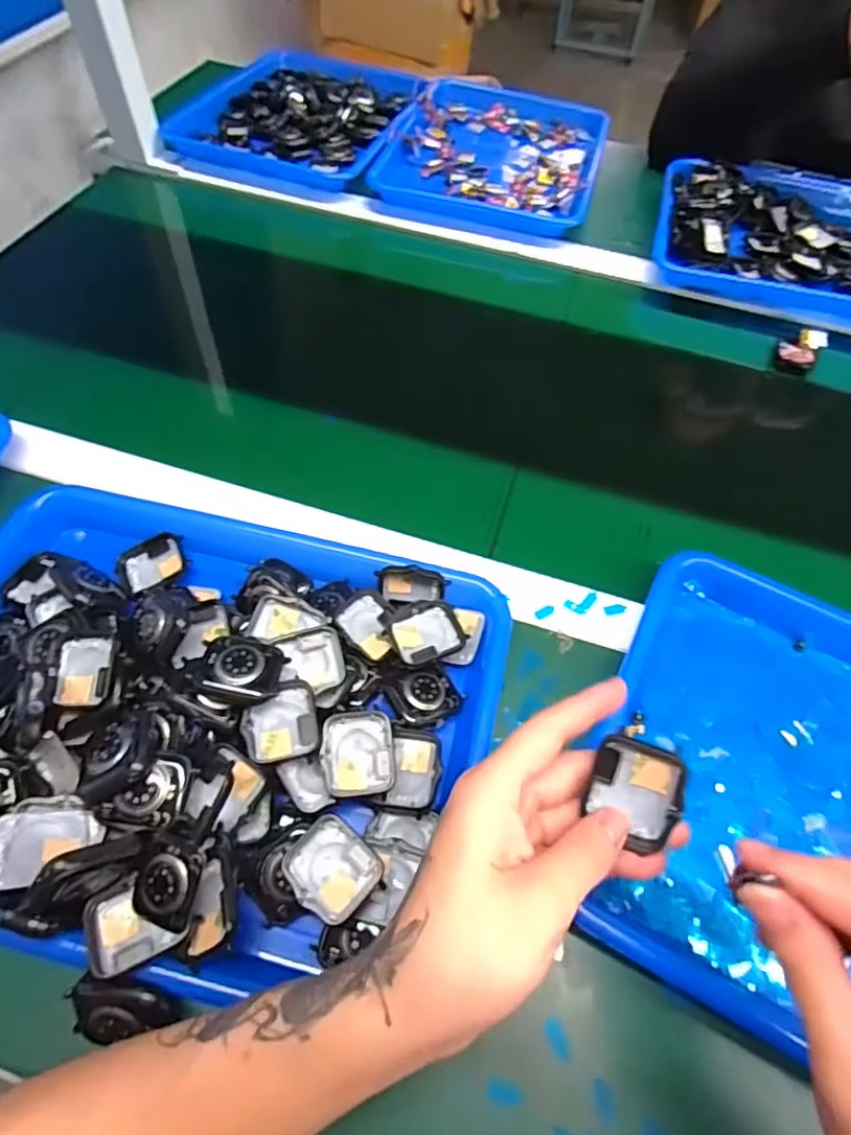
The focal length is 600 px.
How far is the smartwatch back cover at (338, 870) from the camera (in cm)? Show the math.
Endpoints: (297, 840), (362, 904)
Actual size ≈ 4.5 cm
Size in pixels = √((362 − 297)² + (904 − 840)²) = 91 px
Distance = focal length × actual size ÷ size in pixels = 600 × 4.5 ÷ 91 = 29.7 cm
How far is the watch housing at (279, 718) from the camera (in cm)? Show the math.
Endpoints: (240, 733), (316, 714)
Actual size ≈ 4.2 cm
Size in pixels = √((316 − 240)² + (733 − 714)²) = 78 px
Distance = focal length × actual size ÷ size in pixels = 600 × 4.2 ÷ 78 = 32.3 cm
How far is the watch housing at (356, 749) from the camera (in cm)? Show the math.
Endpoints: (357, 711), (356, 798)
Actual size ≈ 4.6 cm
Size in pixels = √((357 − 356)² + (798 − 711)²) = 87 px
Distance = focal length × actual size ÷ size in pixels = 600 × 4.6 ÷ 87 = 31.7 cm
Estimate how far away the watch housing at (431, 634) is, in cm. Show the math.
Endpoints: (391, 643), (458, 621)
Actual size ≈ 4.4 cm
Size in pixels = √((458 − 391)² + (643 − 621)²) = 71 px
Distance = focal length × actual size ÷ size in pixels = 600 × 4.4 ÷ 71 = 37.2 cm
